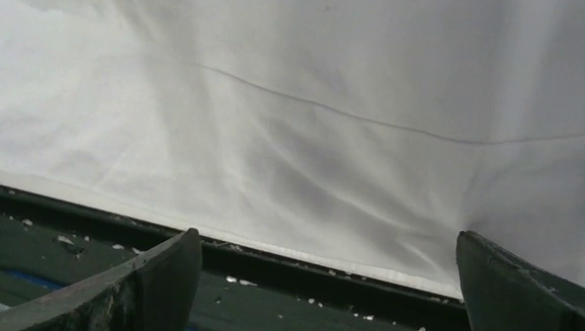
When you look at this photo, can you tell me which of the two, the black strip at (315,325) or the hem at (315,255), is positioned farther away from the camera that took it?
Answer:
black strip
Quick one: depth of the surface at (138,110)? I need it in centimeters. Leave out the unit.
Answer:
18.4
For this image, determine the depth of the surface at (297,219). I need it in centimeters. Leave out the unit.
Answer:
18.2
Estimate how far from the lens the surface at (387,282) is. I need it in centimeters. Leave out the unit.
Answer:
18.7
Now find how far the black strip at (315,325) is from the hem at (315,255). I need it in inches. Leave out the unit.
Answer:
2.1
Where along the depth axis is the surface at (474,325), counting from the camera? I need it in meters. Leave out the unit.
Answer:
0.123
